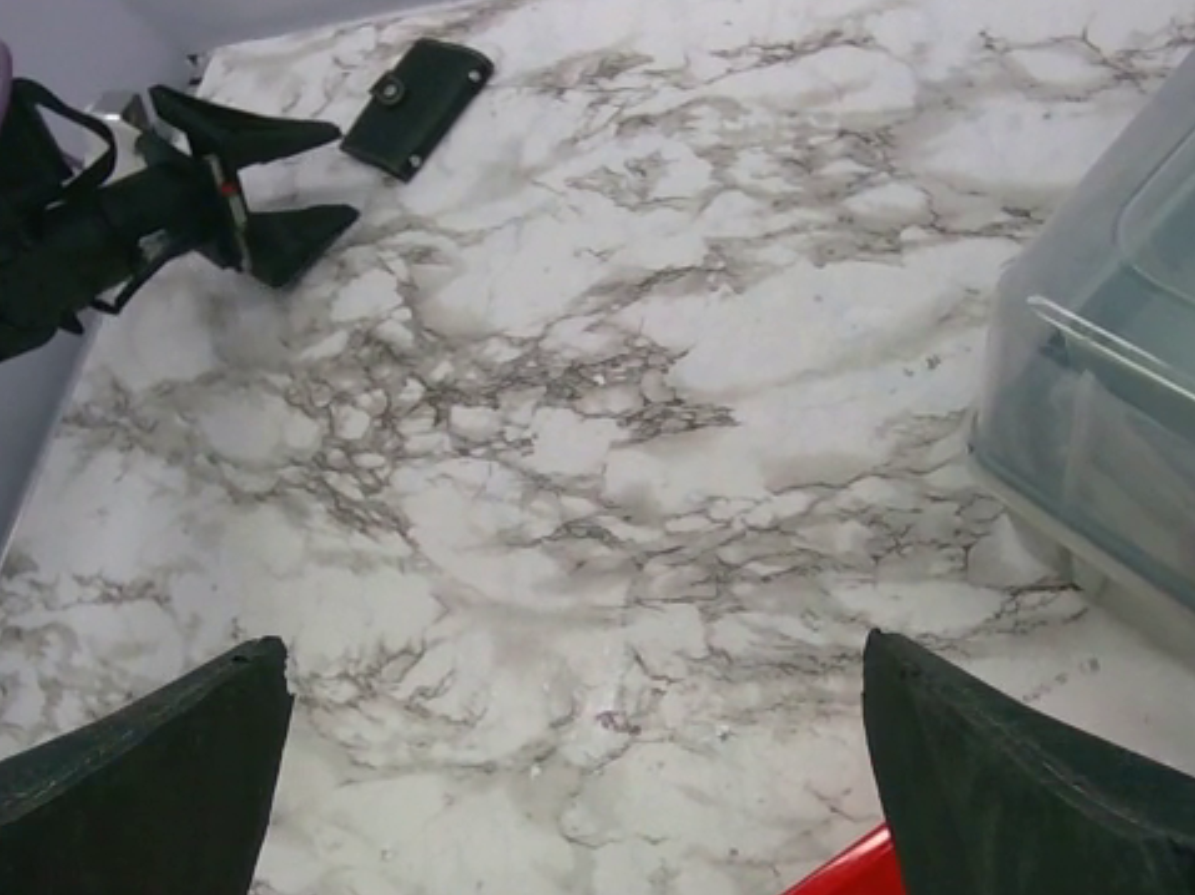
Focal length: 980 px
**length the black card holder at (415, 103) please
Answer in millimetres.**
Maybe 107 mm.

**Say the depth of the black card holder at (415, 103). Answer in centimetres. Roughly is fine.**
Estimated at 69 cm.

